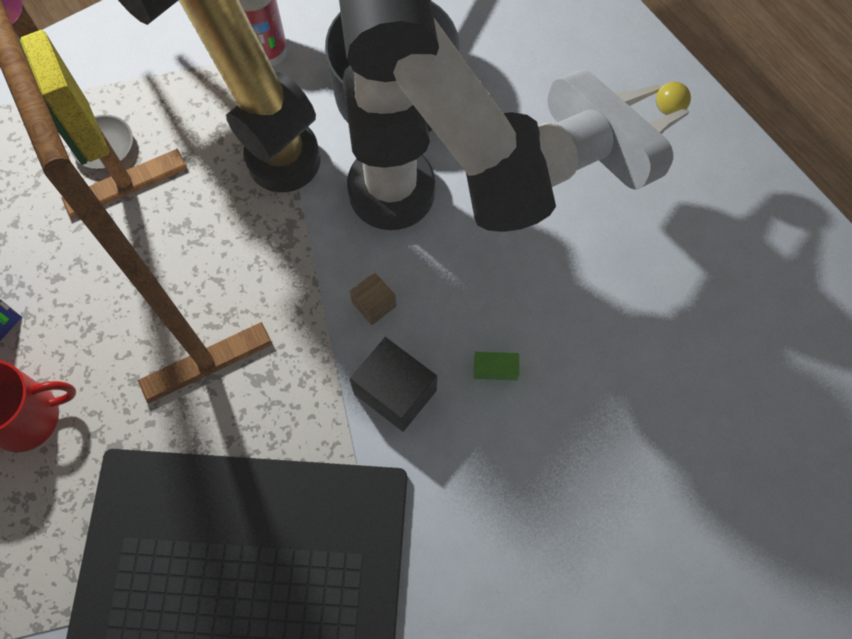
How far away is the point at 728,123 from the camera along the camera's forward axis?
1.160m

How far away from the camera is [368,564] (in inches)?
37.07

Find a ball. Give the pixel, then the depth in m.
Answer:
(673, 97), 0.995 m

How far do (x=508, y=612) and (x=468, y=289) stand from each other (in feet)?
1.254

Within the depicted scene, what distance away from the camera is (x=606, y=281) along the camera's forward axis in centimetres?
107.7

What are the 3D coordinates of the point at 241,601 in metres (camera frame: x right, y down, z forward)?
(-0.198, 0.302, 0.927)

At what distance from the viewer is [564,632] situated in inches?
36.59

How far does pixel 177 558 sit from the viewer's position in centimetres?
94.4

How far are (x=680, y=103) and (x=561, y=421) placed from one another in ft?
1.288

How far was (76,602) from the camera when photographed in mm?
928

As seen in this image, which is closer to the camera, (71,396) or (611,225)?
(71,396)

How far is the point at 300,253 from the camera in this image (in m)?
1.090

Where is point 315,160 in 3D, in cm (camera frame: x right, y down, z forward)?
(-14.1, -20.4, 110.4)

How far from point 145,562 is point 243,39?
57.7 centimetres

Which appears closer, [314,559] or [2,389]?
[314,559]

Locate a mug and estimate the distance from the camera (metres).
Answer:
[31, 410], 0.947 metres

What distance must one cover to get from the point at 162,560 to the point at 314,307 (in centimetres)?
33.8

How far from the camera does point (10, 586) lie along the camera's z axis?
3.103 feet

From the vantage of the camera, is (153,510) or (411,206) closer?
(153,510)
